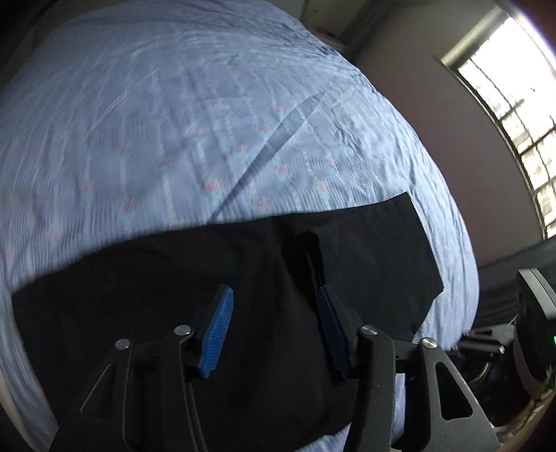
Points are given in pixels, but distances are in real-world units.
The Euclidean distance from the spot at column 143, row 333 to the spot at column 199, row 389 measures 6.7 cm.
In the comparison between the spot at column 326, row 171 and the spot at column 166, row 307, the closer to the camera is the spot at column 166, row 307.
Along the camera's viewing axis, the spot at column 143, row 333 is 14.1 cm out.
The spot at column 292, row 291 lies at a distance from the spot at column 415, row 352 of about 14.5 cm.
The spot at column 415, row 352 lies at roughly 6.2 cm from the camera.
